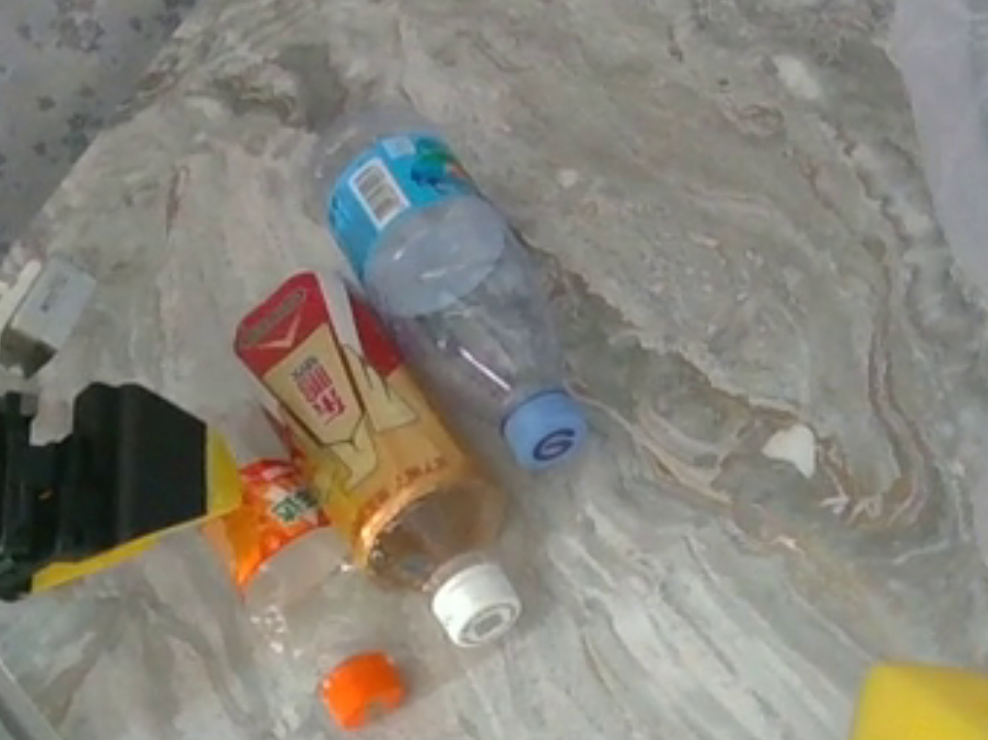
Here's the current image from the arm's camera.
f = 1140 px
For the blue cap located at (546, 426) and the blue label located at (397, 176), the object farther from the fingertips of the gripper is the blue label.
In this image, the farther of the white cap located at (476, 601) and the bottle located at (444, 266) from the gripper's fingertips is the bottle.
